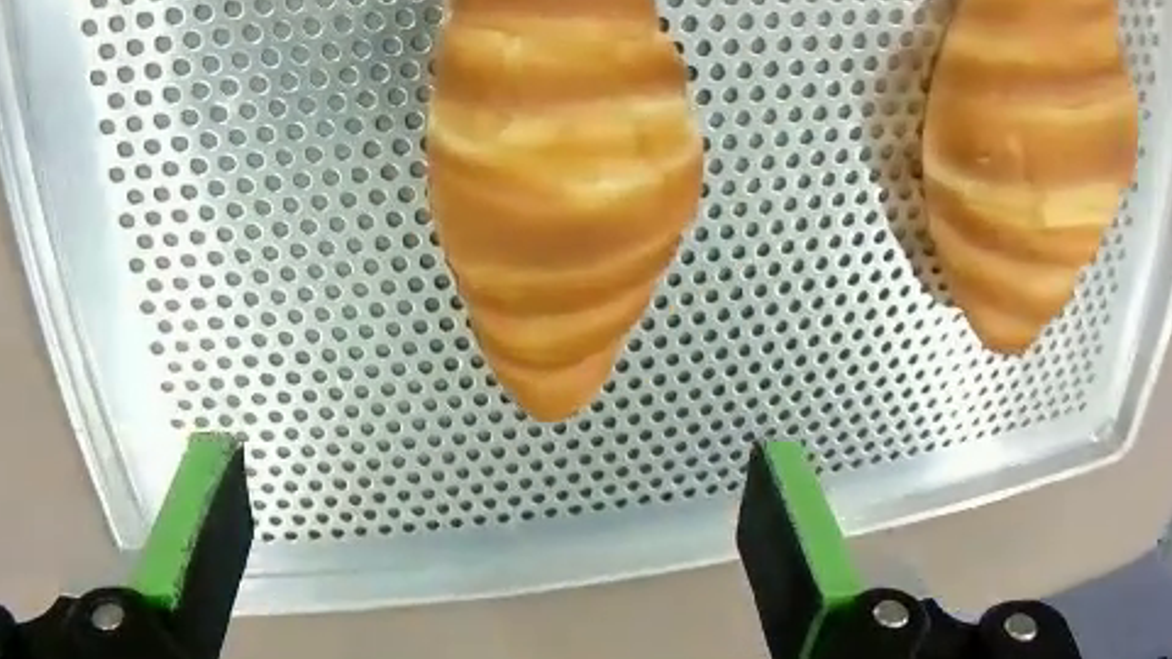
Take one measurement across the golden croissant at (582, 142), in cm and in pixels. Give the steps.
Real size ≈ 6.4 cm
Edge pixels: (428, 142), (699, 142)
Apparent size = 699 − 428 = 271 px
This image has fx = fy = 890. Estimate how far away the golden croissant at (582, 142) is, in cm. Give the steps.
Distance = focal length × real size ÷ apparent size = 890 × 6.4 ÷ 271 = 21.0 cm
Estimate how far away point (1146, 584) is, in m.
1.470
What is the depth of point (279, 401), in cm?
26.4
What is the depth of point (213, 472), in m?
0.120
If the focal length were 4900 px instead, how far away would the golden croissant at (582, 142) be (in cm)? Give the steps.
Distance = focal length × real size ÷ apparent size = 4900 × 6.4 ÷ 271 = 115.7 cm
